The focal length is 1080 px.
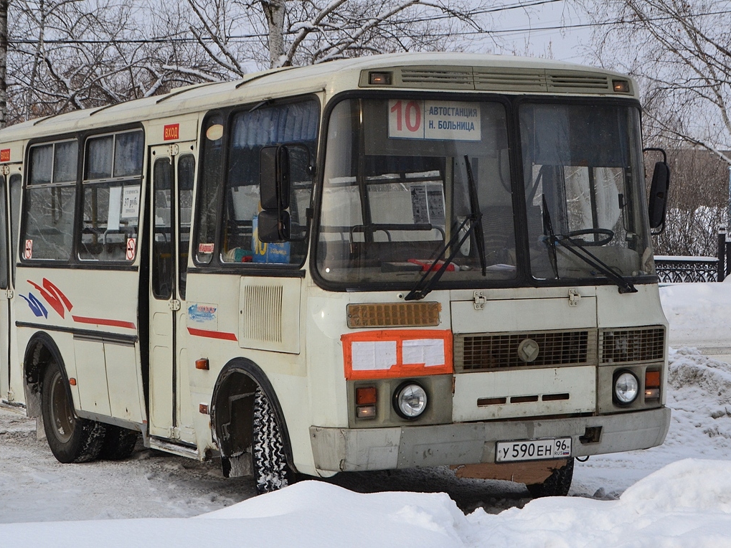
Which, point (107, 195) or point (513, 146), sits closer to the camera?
point (513, 146)

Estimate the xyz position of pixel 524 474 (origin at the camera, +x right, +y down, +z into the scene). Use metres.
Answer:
(0.92, 1.17, 6.31)

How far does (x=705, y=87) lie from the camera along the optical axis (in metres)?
21.9

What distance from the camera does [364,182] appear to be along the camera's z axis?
5.91m

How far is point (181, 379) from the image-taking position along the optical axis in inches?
287

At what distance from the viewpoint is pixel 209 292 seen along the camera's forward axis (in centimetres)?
693

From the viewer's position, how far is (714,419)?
9.51m

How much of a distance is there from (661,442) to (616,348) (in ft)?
2.32

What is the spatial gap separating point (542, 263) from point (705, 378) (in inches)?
215

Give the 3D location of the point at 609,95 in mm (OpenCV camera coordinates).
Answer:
(1471, -1076, 6561)

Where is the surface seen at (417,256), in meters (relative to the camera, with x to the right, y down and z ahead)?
(0.29, -0.10, 5.95)

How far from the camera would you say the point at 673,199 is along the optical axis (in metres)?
33.1

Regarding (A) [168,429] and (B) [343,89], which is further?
(A) [168,429]

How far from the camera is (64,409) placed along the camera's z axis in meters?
9.03

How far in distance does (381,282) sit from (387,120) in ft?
2.98

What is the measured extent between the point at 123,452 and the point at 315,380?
11.8 ft

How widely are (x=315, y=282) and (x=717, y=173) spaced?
113 ft

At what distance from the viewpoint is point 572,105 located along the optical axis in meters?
6.44

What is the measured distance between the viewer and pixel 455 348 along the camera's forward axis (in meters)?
5.93

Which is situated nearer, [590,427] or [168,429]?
[590,427]

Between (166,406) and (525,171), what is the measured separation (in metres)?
3.03
